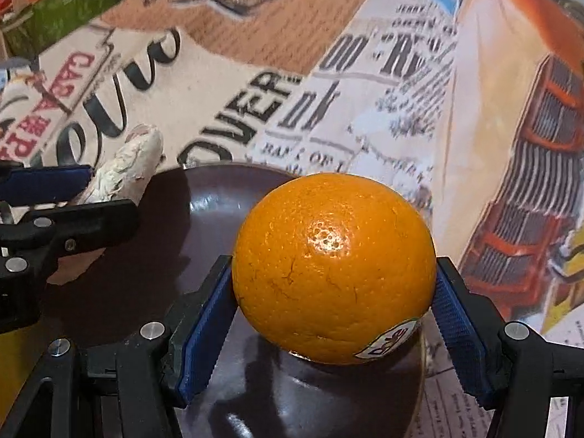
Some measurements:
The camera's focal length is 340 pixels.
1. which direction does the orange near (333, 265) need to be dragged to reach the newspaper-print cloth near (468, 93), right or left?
right
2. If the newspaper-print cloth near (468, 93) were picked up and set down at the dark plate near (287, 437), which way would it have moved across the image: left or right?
left
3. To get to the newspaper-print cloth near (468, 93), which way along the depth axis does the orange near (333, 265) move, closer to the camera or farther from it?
farther
